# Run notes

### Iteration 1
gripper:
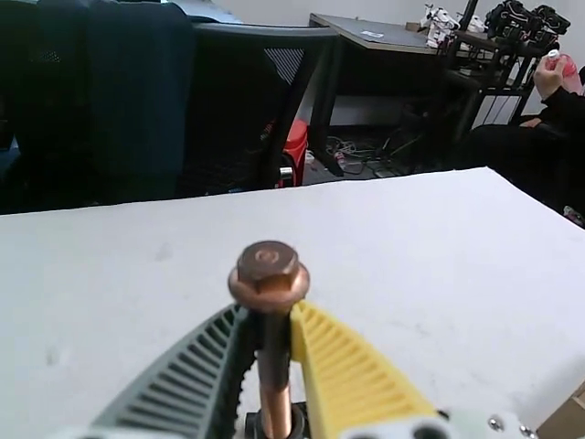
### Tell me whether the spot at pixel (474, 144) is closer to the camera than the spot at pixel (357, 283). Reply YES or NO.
NO

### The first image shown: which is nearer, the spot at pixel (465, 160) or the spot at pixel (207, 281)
spot at pixel (207, 281)


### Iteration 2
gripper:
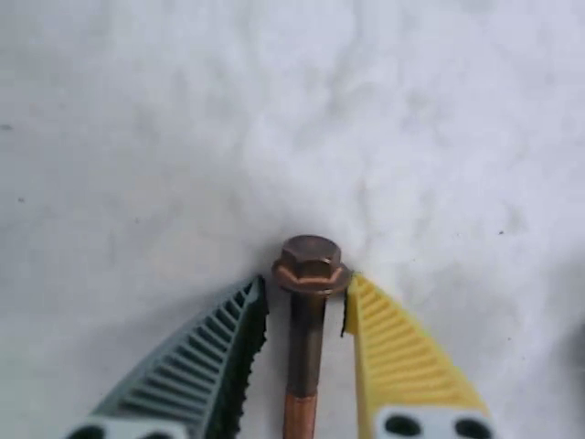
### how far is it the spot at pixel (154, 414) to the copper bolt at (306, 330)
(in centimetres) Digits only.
4.6

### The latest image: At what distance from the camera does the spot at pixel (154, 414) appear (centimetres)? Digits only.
8.1

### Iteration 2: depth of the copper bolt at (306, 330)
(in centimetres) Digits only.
11.3

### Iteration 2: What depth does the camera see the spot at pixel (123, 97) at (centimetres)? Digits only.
10.7

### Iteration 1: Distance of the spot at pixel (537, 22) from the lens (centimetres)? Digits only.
185.4

